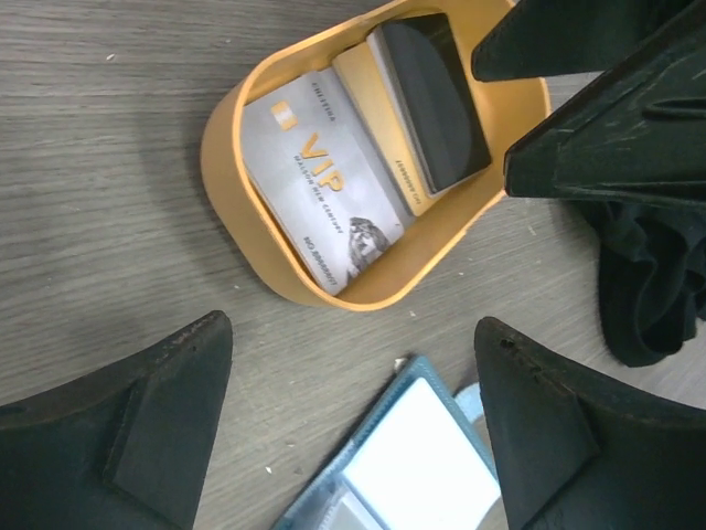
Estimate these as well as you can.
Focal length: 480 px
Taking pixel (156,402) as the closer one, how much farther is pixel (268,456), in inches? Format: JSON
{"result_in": 4.2}
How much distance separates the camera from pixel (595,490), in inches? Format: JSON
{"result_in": 2.9}
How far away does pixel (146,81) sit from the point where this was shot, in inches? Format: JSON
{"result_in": 7.1}
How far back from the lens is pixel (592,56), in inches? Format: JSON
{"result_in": 7.4}
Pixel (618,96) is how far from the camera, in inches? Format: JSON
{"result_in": 4.2}
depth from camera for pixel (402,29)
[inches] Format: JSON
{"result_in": 9.3}
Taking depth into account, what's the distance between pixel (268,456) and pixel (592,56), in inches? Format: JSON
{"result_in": 8.3}
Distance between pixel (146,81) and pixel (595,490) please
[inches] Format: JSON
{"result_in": 7.4}
